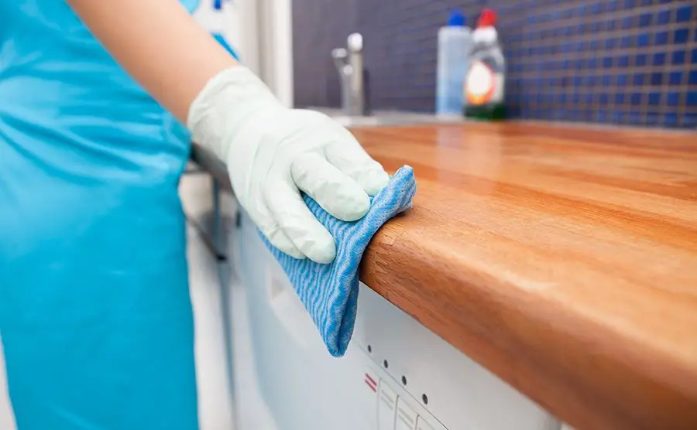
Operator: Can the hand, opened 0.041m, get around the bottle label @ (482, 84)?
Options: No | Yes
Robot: No
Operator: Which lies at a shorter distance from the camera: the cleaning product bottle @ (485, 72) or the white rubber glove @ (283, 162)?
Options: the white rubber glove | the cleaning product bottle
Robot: the white rubber glove
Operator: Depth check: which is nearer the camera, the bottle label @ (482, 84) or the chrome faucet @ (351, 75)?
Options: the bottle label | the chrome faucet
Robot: the bottle label
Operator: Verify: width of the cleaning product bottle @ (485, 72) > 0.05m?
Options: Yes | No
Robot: Yes
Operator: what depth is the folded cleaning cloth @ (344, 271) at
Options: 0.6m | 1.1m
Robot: 0.6m
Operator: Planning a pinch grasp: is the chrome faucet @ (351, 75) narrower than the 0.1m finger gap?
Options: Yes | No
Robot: Yes
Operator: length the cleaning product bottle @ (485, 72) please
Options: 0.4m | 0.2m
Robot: 0.2m
